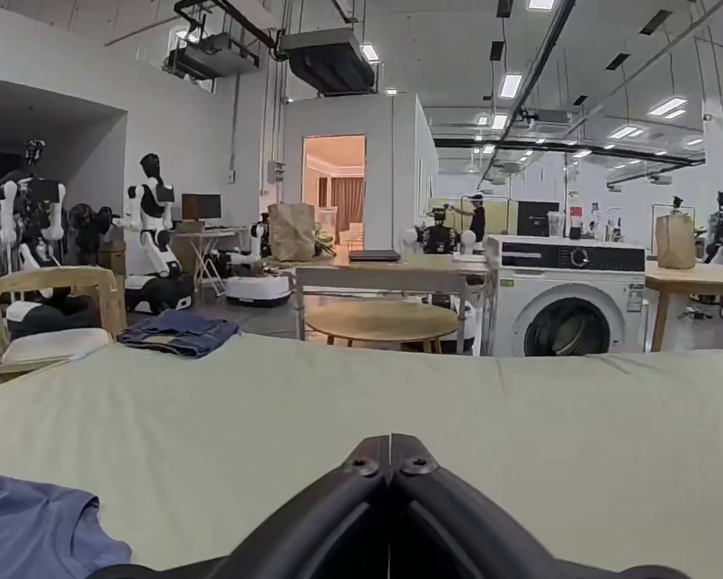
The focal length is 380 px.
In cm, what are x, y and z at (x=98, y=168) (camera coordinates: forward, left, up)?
(411.3, 345.5, 152.3)

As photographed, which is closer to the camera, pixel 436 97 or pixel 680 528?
pixel 680 528

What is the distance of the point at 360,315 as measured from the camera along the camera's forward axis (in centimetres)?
190.3

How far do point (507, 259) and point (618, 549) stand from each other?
1.11m

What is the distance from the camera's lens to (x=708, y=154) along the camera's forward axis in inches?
169.58

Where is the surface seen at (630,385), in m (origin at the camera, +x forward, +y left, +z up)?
(0.678, -0.574, -0.216)

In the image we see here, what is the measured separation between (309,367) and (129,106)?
16.046 feet

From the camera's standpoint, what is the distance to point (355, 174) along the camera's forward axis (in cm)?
658.7

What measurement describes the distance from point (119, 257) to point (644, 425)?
16.352 feet

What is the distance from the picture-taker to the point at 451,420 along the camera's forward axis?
60.9cm

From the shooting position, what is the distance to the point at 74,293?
234.7cm

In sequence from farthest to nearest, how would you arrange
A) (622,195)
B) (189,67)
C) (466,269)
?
(622,195), (189,67), (466,269)

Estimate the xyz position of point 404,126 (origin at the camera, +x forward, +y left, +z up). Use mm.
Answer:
(5915, -692, 2684)

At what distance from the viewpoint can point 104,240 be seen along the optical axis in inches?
160.58

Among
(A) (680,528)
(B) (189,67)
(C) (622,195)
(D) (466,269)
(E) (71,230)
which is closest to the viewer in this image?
(A) (680,528)

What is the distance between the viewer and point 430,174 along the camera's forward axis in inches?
282.63

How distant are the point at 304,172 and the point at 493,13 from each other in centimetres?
479.1

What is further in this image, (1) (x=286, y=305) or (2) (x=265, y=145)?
(2) (x=265, y=145)

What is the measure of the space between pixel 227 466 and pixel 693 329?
13.513 ft

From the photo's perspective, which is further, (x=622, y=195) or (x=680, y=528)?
(x=622, y=195)

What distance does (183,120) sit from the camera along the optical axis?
4939 millimetres

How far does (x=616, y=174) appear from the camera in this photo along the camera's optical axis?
6697 millimetres

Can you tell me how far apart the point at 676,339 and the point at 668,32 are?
657.1 centimetres
